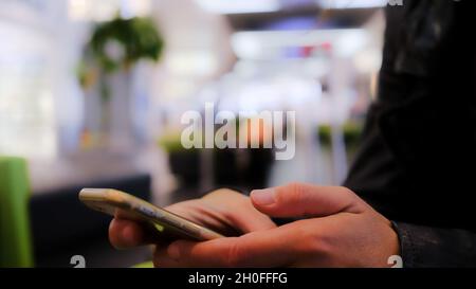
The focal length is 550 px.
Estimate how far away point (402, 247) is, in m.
0.438
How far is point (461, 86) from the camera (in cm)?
53.1
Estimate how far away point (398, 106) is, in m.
0.590
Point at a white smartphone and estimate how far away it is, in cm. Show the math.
Pixel: (145, 214)
Opposite edges: (80, 192), (221, 237)
Apparent span = √((221 - 80)² + (237 - 192)²) = 148 px
Actual span ≈ 11.0 cm
Distance from the camera = focal length × actual span / apparent span = 550 × 11.0 / 148 = 40.9 cm
